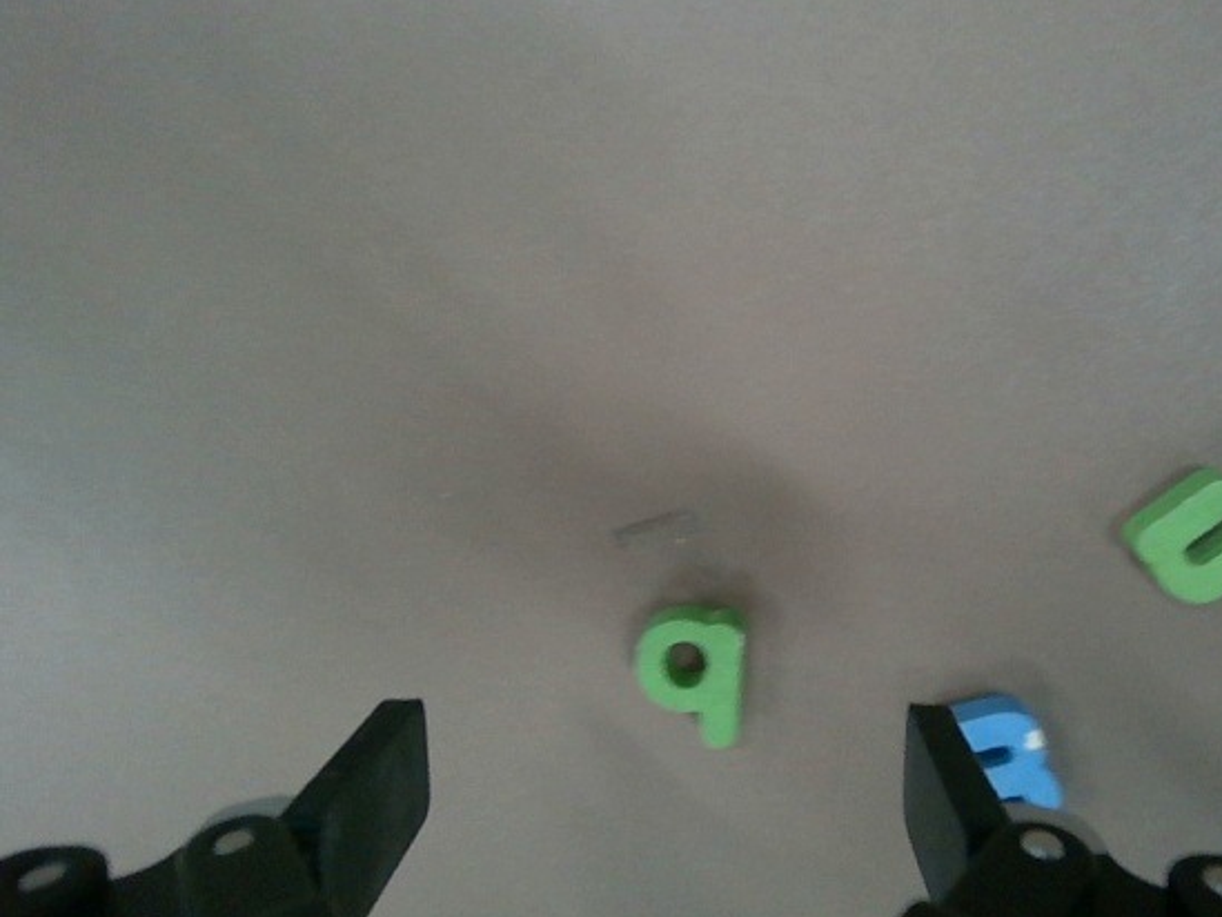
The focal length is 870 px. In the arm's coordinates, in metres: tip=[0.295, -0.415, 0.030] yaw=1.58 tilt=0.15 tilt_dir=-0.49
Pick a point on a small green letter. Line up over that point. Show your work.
Small green letter: at (684, 688)
Where the gripper would land: (686, 665)
Error right in the picture ≈ 0.000 m
Error up in the picture ≈ -0.004 m
Picture right, in the arm's axes = (cos(yaw), sin(yaw)) = (cos(1.58), sin(1.58)) = (-0.009, 1.000)
Picture up, in the arm's axes = (-sin(yaw), cos(yaw)) = (-1.000, -0.009)
Move = error right × picture right + error up × picture up = 0.000 × (-0.009, 1.000) + (-0.004) × (-1.000, -0.009) = (0.004, 0.000) m
Goal = tip + move = (0.295, -0.415) + (0.004, 0.000) = (0.299, -0.415) m
Length of the move = √(0.004² + 0.000²) = 0.004 m
Already lined up (within 0.02 m)? 0.004 < 0.02, so yes
